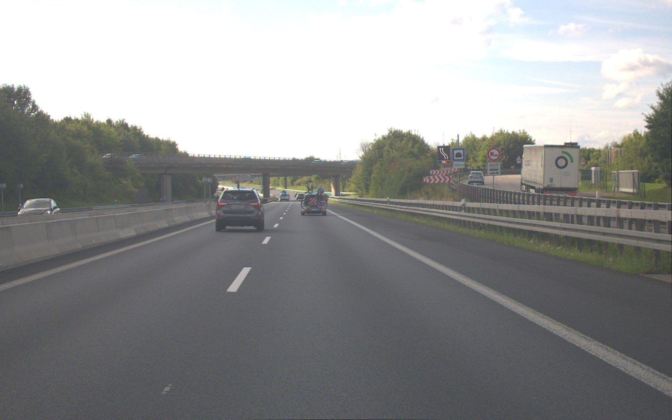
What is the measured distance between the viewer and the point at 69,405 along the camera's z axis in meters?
8.68

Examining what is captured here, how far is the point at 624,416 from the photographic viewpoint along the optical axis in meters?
8.32

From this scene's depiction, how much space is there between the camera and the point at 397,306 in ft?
52.5

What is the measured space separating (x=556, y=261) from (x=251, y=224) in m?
21.1

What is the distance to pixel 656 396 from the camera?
9.06 m

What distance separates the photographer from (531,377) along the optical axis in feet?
32.2

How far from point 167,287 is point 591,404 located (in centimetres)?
1127

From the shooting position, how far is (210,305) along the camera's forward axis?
16292 millimetres

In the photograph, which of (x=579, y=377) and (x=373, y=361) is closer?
(x=579, y=377)

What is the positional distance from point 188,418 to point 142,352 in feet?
10.6

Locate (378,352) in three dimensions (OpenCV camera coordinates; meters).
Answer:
(0.43, 1.40, 11.45)

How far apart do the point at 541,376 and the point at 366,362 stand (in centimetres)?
163

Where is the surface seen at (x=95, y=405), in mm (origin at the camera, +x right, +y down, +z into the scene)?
(-1716, 1430, 8650)

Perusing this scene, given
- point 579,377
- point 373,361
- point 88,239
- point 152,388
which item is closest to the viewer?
point 152,388

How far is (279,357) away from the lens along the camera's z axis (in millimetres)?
11293

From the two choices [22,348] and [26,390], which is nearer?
[26,390]

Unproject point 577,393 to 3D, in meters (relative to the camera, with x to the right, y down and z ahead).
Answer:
(1.88, 1.44, 9.24)

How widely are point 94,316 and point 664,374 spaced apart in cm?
730

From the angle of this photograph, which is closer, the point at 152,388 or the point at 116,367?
the point at 152,388

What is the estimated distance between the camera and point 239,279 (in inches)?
825

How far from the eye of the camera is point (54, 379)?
9.86 m

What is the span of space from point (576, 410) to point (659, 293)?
34.6 ft

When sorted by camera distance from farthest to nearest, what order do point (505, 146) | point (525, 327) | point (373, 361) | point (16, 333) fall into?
1. point (505, 146)
2. point (525, 327)
3. point (16, 333)
4. point (373, 361)
